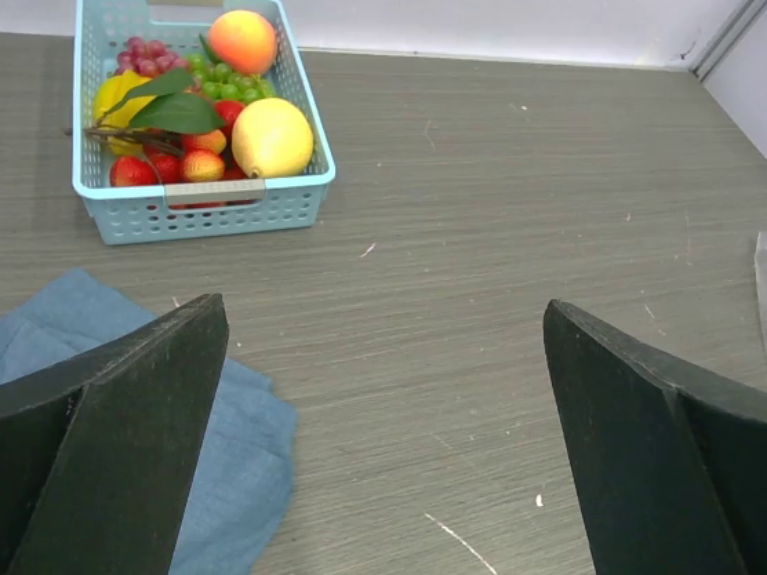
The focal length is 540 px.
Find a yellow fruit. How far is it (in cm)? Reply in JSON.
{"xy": [271, 138], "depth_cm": 47.1}
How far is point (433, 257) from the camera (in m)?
0.557
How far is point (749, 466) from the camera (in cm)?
6.4
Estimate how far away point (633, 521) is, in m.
0.094
